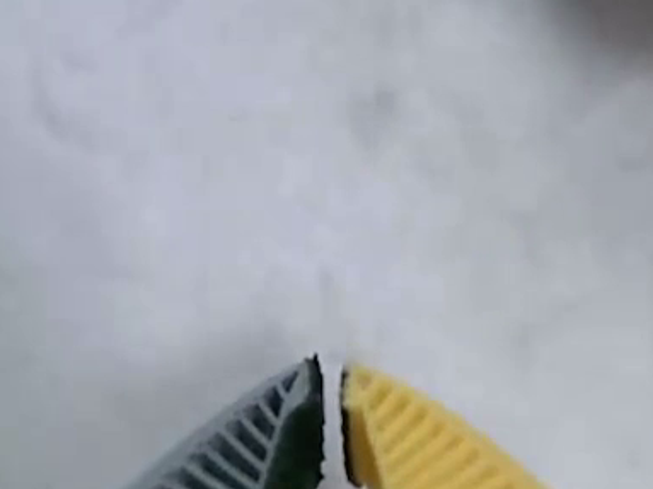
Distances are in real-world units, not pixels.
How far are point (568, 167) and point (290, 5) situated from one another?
7.8cm

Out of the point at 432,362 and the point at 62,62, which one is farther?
the point at 62,62

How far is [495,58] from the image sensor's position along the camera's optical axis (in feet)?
0.577

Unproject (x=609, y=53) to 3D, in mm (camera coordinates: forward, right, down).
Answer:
(171, 64, -43)

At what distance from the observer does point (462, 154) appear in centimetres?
17.3

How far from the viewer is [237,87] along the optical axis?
18.6cm

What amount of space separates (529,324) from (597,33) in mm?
69

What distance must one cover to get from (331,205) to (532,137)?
4.8cm

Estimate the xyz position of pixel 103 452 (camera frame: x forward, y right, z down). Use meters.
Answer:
(0.175, -0.049, 0.046)

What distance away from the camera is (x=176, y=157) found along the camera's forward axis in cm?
18.6

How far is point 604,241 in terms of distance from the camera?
16.3 cm

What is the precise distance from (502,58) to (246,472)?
113 millimetres

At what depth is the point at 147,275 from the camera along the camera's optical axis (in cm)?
18.1

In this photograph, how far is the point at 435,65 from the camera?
17.8cm

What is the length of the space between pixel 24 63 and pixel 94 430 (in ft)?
0.304

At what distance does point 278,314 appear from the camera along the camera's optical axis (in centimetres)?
17.3

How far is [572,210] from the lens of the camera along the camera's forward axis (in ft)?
0.545

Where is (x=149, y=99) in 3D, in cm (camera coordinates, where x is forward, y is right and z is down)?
(19.0, -4.3, -3.5)

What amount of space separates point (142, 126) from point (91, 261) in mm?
34
